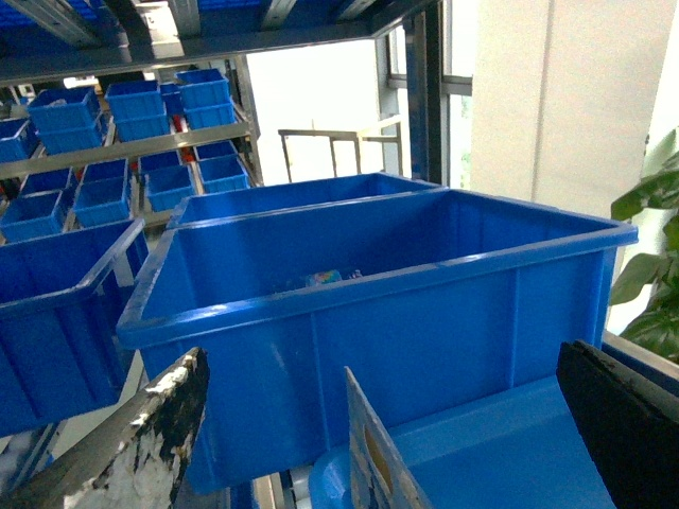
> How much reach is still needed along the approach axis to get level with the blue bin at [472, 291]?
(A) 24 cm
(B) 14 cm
A
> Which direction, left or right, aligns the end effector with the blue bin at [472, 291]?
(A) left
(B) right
B
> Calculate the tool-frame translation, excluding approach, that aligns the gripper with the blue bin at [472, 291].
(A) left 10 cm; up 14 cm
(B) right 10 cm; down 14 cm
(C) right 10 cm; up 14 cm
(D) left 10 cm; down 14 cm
B
